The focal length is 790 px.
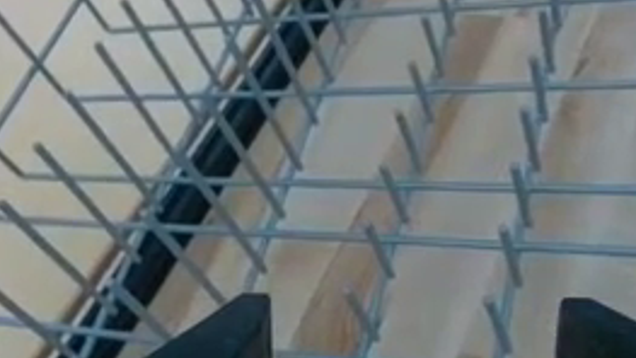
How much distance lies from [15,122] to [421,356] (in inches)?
15.55

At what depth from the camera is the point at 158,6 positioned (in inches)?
25.45

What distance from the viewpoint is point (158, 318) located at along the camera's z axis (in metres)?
0.454

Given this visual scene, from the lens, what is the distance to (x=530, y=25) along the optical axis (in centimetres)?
49.7

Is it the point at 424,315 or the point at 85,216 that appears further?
the point at 85,216

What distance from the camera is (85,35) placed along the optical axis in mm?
663

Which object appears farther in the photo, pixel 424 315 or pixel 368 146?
pixel 368 146

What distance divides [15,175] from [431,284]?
0.303m

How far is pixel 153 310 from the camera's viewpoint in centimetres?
45.9

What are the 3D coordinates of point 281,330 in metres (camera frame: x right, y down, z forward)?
(-0.019, 0.081, 0.420)

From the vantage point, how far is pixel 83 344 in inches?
17.65

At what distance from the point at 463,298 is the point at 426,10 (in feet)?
0.726

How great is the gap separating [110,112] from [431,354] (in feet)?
1.053

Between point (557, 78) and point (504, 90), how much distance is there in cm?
3.6

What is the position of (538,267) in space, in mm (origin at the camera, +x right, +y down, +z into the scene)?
(111, 45, 390)

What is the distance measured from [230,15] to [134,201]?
0.173m

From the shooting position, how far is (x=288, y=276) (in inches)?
17.32

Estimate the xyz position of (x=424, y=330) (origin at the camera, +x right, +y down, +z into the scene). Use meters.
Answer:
(0.054, 0.076, 0.390)

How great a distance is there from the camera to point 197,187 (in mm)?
502

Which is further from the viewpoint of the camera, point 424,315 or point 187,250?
point 187,250

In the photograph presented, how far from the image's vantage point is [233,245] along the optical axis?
470 millimetres
